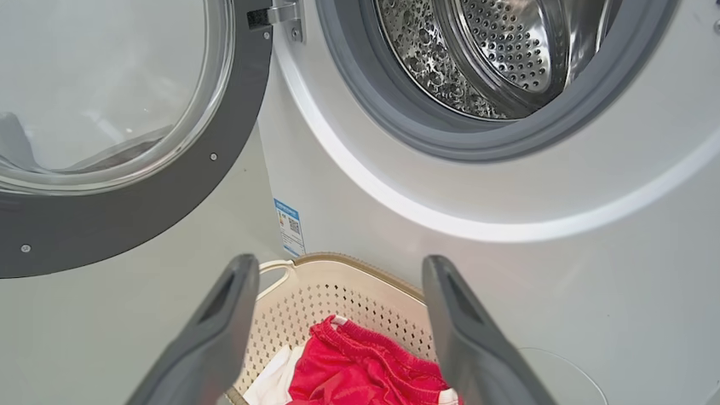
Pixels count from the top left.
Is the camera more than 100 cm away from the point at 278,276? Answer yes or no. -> no
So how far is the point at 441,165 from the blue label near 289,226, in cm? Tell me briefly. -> ~34.1 cm
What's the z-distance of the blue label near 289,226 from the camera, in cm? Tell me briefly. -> Looks like 71.2 cm.
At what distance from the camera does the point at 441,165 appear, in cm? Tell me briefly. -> About 45.2 cm.
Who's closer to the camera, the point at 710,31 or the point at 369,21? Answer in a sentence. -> The point at 710,31 is closest.
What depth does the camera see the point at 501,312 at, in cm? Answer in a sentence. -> The depth is 45.1 cm.
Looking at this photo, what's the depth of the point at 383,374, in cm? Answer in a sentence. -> Its depth is about 47.2 cm.
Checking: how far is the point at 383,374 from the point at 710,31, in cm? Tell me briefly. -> Close to 40.4 cm.
